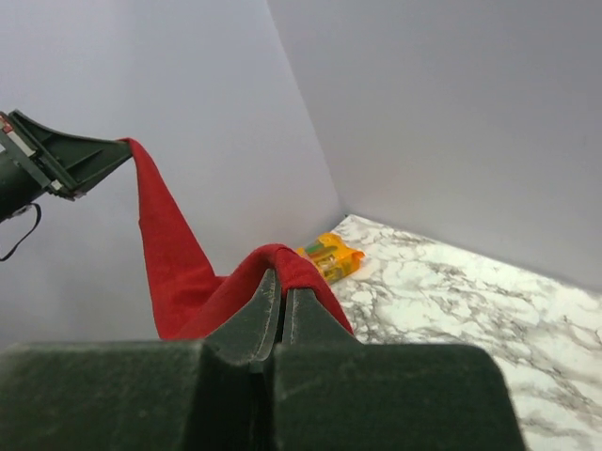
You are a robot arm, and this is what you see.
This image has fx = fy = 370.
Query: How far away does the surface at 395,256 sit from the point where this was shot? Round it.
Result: I'd say 99 cm.
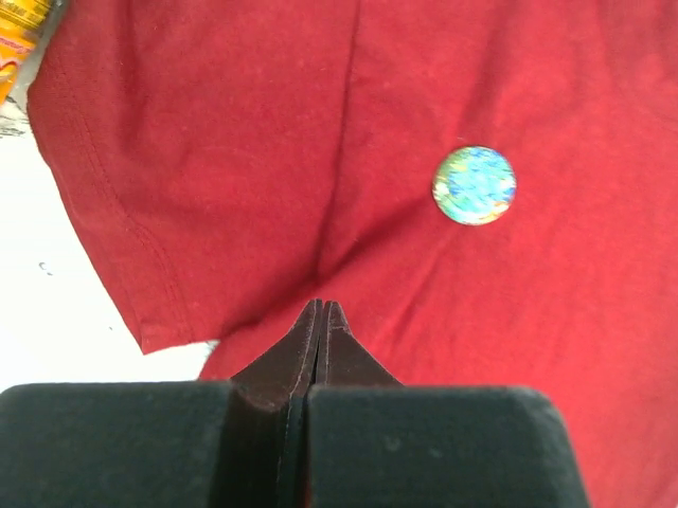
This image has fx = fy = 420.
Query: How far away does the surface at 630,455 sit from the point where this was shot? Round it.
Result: I'd say 37 cm.
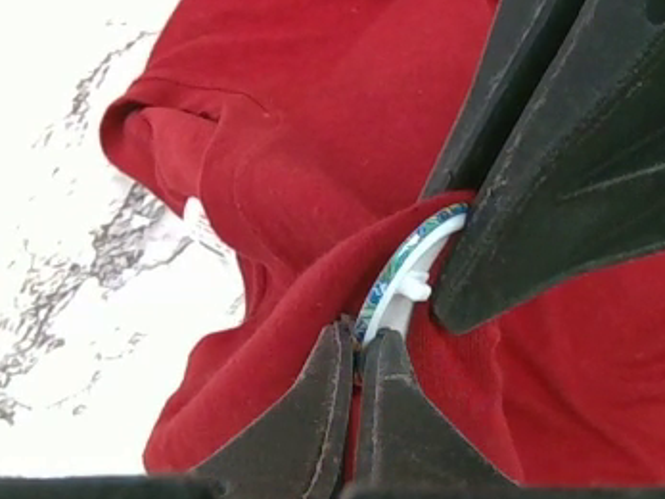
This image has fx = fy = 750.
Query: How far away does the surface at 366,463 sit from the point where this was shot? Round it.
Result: I'd say 8 cm.
